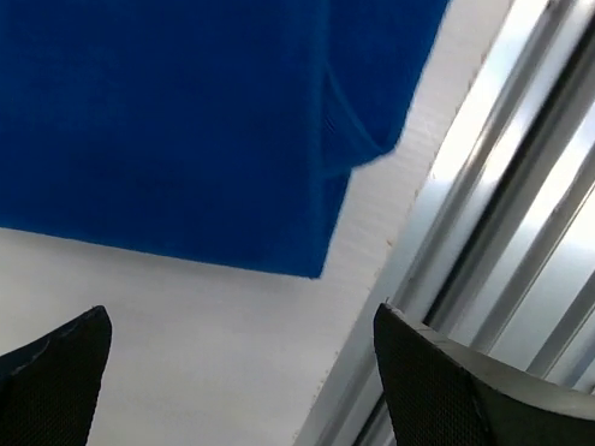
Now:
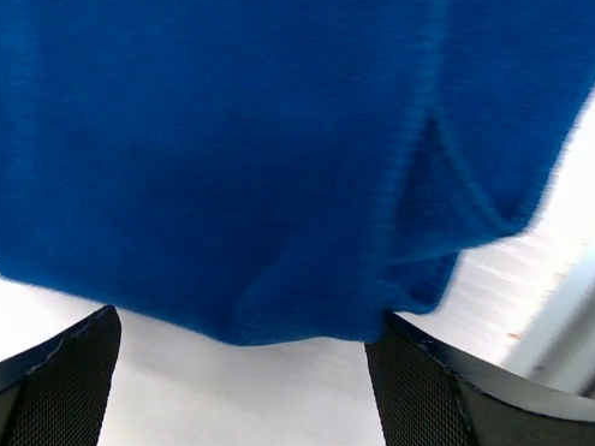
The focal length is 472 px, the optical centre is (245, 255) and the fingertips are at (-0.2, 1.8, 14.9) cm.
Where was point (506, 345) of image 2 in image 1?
[386, 253]
